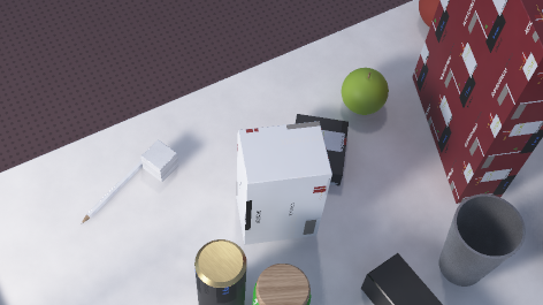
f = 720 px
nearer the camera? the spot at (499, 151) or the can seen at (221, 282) The can seen at (221, 282)
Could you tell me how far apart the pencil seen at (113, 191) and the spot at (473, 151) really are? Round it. ~17 in
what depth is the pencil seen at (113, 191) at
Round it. ~36 in
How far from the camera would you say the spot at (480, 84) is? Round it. ~32 in
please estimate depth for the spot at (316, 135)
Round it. ~31 in
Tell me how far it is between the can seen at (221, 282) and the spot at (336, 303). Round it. ~8 in
